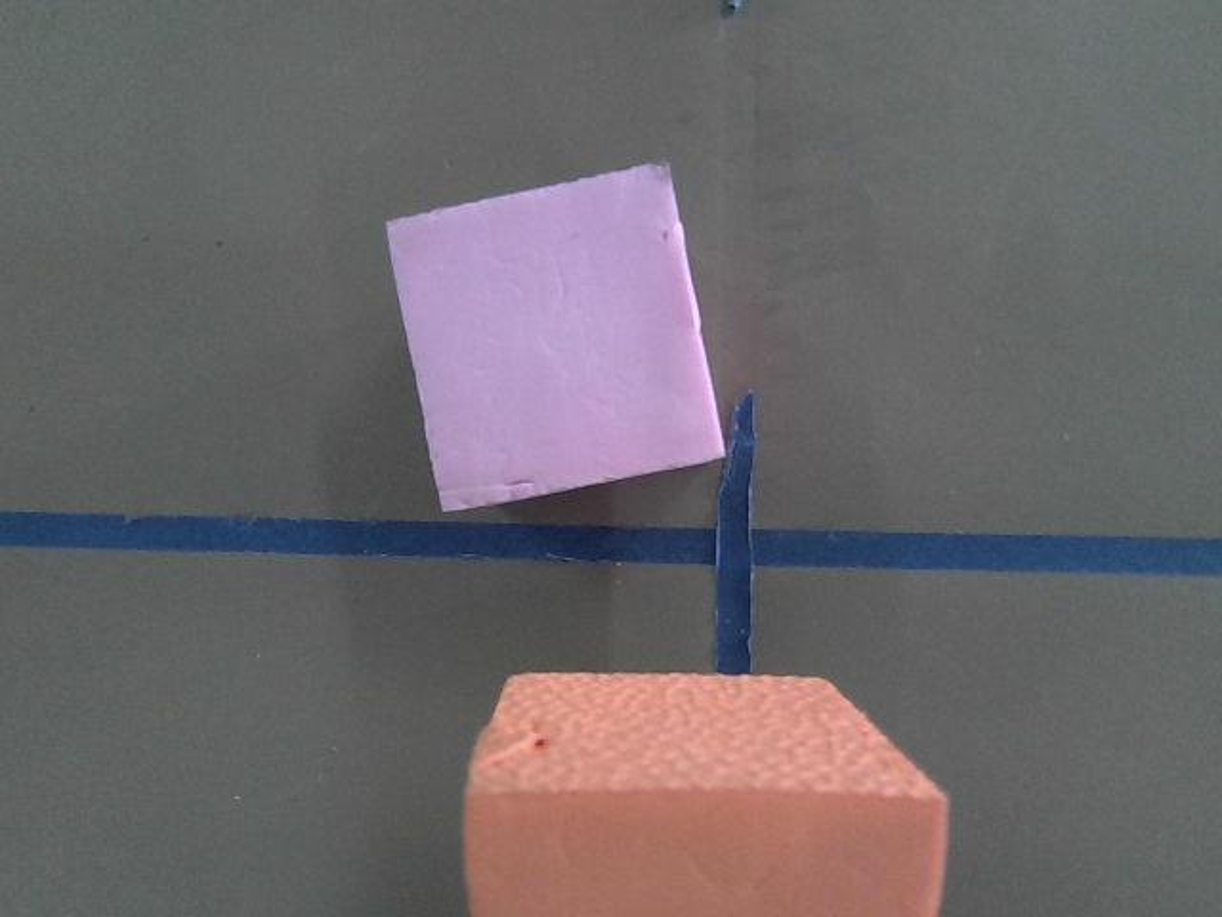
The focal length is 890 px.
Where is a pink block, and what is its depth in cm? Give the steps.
Location: (548, 297)
Opposite edges: (527, 192), (584, 485)
Size in the image = sqrt((584 - 527)**2 + (485 - 192)**2) = 298 px
Actual size ~ 5.5 cm
Depth = focal length * actual size / size in the image = 890 * 5.5 / 298 = 16.4 cm
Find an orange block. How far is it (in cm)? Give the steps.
Location: (631, 793)
Opposite edges: (466, 795), (944, 795)
Size in the image = 944 - 466 = 478 px
Actual size ~ 4.9 cm
Depth = focal length * actual size / size in the image = 890 * 4.9 / 478 = 9.1 cm
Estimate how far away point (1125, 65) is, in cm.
21.0
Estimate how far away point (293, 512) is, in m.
0.218
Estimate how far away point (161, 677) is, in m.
0.219
